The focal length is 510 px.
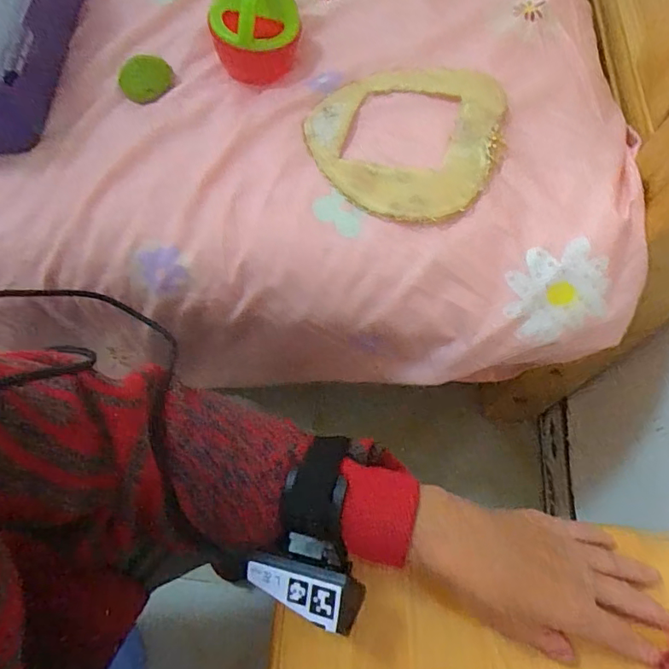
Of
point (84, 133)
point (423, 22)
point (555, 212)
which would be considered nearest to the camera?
point (555, 212)

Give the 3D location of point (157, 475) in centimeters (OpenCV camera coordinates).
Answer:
(-10.1, 8.0, 28.9)

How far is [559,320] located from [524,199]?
0.321 ft

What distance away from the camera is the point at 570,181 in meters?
0.39

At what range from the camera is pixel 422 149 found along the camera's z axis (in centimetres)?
41.4

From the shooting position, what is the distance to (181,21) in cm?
46.4

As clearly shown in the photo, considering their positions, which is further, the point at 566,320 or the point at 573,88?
the point at 573,88

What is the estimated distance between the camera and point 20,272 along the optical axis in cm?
43.2

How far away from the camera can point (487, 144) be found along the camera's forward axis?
40.4 cm

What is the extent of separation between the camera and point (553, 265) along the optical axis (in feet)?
1.26

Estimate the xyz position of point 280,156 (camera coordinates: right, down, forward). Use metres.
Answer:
(-0.046, -0.151, 0.430)

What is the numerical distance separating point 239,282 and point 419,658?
0.966 ft

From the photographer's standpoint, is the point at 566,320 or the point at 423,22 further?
the point at 423,22

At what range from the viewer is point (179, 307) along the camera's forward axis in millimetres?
432

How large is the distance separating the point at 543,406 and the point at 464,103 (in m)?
0.49

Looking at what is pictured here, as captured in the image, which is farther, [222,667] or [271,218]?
[222,667]

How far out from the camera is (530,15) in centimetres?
48.1

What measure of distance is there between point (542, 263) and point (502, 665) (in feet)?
0.90

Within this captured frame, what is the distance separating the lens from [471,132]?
0.41 m

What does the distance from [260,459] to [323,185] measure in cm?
22.8

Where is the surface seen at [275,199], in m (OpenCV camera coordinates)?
(-0.048, -0.109, 0.410)

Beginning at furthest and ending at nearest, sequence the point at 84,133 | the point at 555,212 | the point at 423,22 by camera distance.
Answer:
the point at 423,22, the point at 84,133, the point at 555,212

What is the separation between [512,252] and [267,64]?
0.28m
